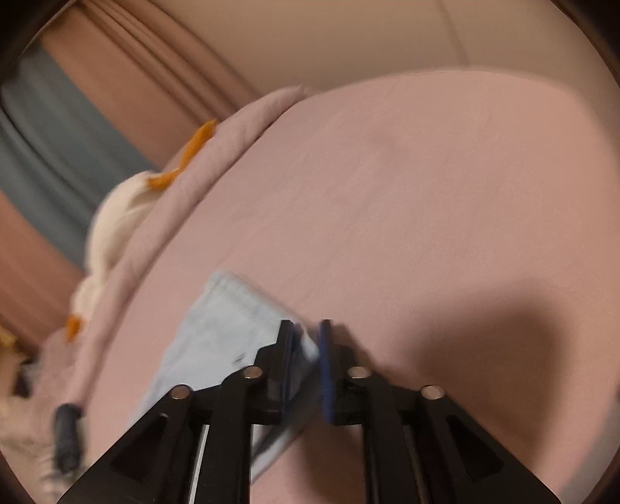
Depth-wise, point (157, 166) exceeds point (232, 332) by 80.4 cm.
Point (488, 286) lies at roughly 8.3 cm from the camera.
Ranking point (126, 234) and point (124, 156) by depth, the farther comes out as point (124, 156).
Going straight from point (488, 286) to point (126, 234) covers 67.4 cm.
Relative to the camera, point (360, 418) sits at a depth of 6.4 cm.
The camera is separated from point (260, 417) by 6.3 cm.
